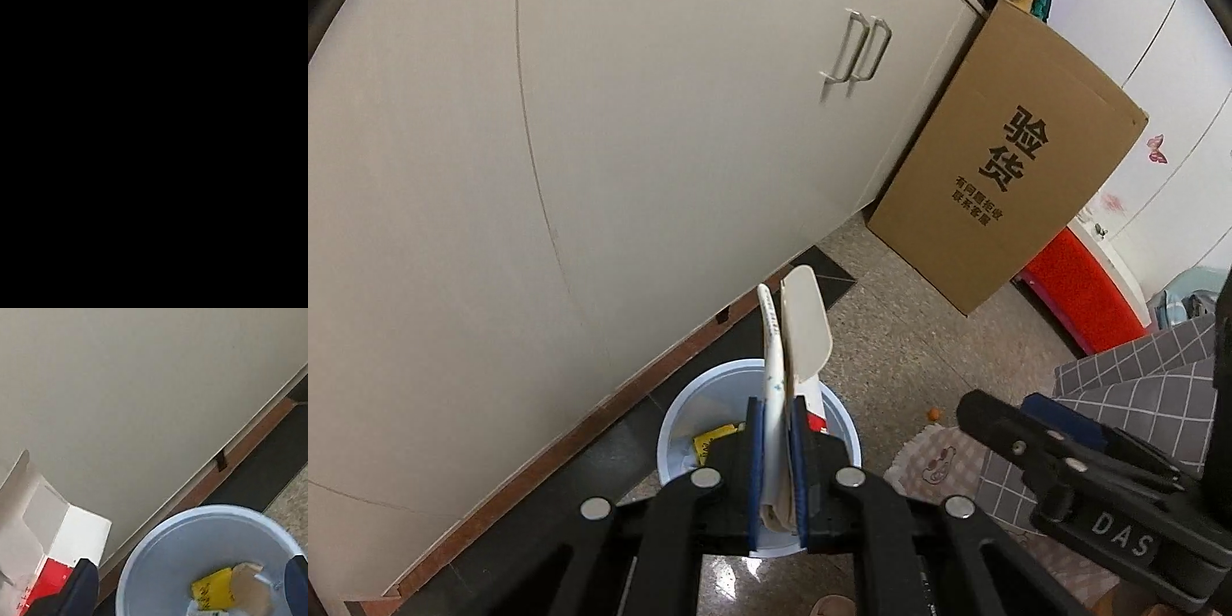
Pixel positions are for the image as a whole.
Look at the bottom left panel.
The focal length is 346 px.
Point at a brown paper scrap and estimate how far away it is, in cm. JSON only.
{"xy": [252, 591], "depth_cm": 56.3}
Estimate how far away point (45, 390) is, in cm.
35.0
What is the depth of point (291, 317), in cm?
60.5
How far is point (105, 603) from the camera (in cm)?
68.3
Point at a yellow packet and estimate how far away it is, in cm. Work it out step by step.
Location: (213, 589)
Opposite edges: (190, 590), (231, 589)
Span in the image = √((231 − 190)² + (590 − 589)²) = 41 px
Real span ≈ 7.3 cm
Depth = focal length × real span / span in the image = 346 × 7.3 / 41 = 61.6 cm
